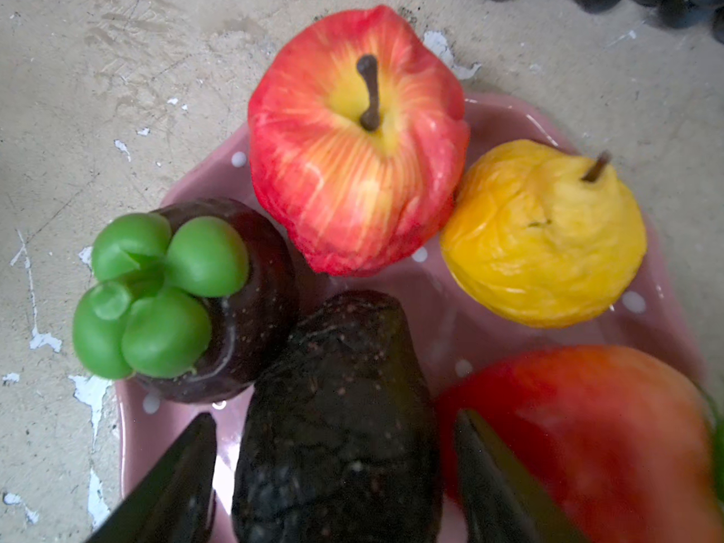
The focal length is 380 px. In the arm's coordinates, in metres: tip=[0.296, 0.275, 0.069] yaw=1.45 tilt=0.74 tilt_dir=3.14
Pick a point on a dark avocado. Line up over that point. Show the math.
Dark avocado: at (337, 467)
Spot straight below the gripper: (333, 436)
Gap right in the picture ~ 0.002 m
Gap up in the picture ~ -0.003 m
Picture right, in the arm's axes = (cos(yaw), sin(yaw)) = (cos(1.45), sin(1.45)) = (0.121, 0.993)
Picture up, in the arm's axes = (-sin(yaw), cos(yaw)) = (-0.993, 0.121)
Move = gap right * picture right + gap up * picture up = 0.002 * (0.121, 0.993) + (-0.003) * (-0.993, 0.121) = (0.003, 0.002) m
Goal = tip + move = (0.296, 0.275) + (0.003, 0.002) = (0.299, 0.277) m
Distance to move = sqrt(0.003**2 + 0.002**2) = 0.004 m
Lined up before the move (within 0.02 m)? 0.004 < 0.02, so yes
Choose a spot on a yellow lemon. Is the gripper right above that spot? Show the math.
Yellow lemon: at (543, 235)
Spot straight below the gripper: (333, 436)
Gap right in the picture ~ 0.054 m
Gap up in the picture ~ 0.047 m
Picture right, in the arm's axes = (cos(yaw), sin(yaw)) = (cos(1.45), sin(1.45)) = (0.121, 0.993)
Picture up, in the arm's axes = (-sin(yaw), cos(yaw)) = (-0.993, 0.121)
Move = gap right * picture right + gap up * picture up = 0.054 * (0.121, 0.993) + 0.047 * (-0.993, 0.121) = (-0.040, 0.059) m
Goal = tip + move = (0.296, 0.275) + (-0.040, 0.059) = (0.256, 0.334) m
Distance to move = sqrt((-0.040)**2 + 0.059**2) = 0.071 m
Lined up (within 0.02 m)? 0.071 >= 0.02, so no
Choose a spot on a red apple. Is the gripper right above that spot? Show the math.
Red apple: at (354, 143)
Spot straight below the gripper: (333, 436)
Gap right in the picture ~ 0.007 m
Gap up in the picture ~ 0.063 m
Picture right, in the arm's axes = (cos(yaw), sin(yaw)) = (cos(1.45), sin(1.45)) = (0.121, 0.993)
Picture up, in the arm's axes = (-sin(yaw), cos(yaw)) = (-0.993, 0.121)
Move = gap right * picture right + gap up * picture up = 0.007 * (0.121, 0.993) + 0.063 * (-0.993, 0.121) = (-0.062, 0.015) m
Goal = tip + move = (0.296, 0.275) + (-0.062, 0.015) = (0.234, 0.290) m
Distance to move = sqrt((-0.062)**2 + 0.015**2) = 0.064 m
Lined up (within 0.02 m)? 0.064 >= 0.02, so no
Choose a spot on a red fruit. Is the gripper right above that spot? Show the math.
Red fruit: at (598, 437)
Spot straight below the gripper: (333, 436)
Gap right in the picture ~ 0.063 m
Gap up in the picture ~ 0.003 m
Picture right, in the arm's axes = (cos(yaw), sin(yaw)) = (cos(1.45), sin(1.45)) = (0.121, 0.993)
Picture up, in the arm's axes = (-sin(yaw), cos(yaw)) = (-0.993, 0.121)
Move = gap right * picture right + gap up * picture up = 0.063 * (0.121, 0.993) + 0.003 * (-0.993, 0.121) = (0.005, 0.063) m
Goal = tip + move = (0.296, 0.275) + (0.005, 0.063) = (0.301, 0.338) m
Distance to move = sqrt(0.005**2 + 0.063**2) = 0.063 m
Lined up (within 0.02 m)? 0.063 >= 0.02, so no
